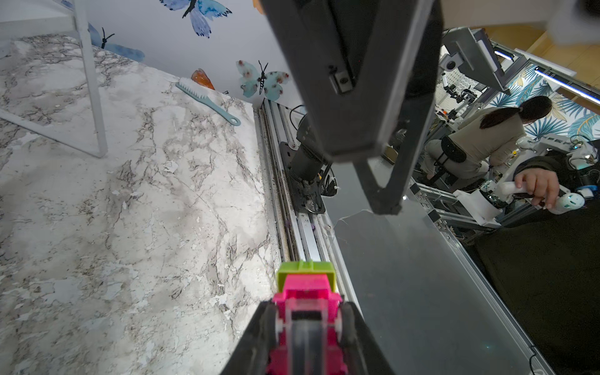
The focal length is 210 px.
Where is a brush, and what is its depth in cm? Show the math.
Pixel: (190, 87)
Edge pixels: (179, 79), (239, 120)
Size in pixels = sqrt((239 - 179)^2 + (120 - 79)^2) = 73 px
Physical size: about 16.2 cm
Depth = focal length * physical size / size in pixels = 210 * 16.2 / 73 = 46.6 cm
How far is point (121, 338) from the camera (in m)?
0.194
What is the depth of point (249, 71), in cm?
60.1
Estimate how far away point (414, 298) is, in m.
0.404
